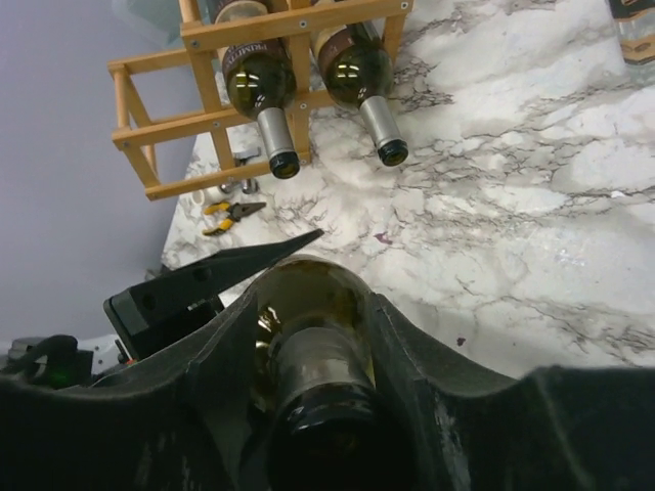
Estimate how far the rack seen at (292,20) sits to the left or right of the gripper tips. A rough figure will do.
1 inch to the left.
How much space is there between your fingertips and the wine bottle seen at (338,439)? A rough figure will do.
3 inches.
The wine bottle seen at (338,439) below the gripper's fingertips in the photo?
Yes.
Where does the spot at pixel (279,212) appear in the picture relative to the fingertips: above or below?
In the picture, the spot at pixel (279,212) is above the fingertips.
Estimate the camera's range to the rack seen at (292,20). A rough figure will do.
15 inches.
